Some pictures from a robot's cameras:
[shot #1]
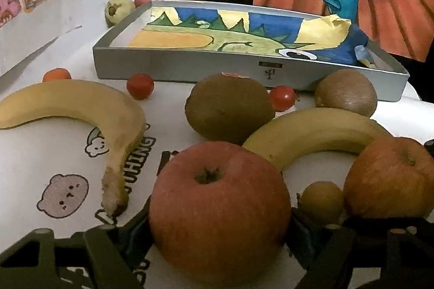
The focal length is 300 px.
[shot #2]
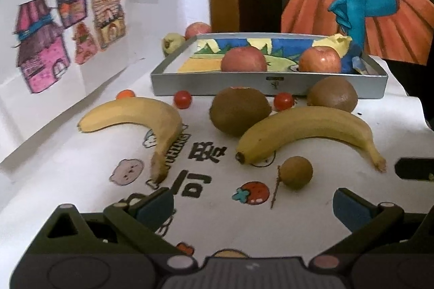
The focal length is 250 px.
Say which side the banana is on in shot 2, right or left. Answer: right
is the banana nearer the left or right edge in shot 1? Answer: left
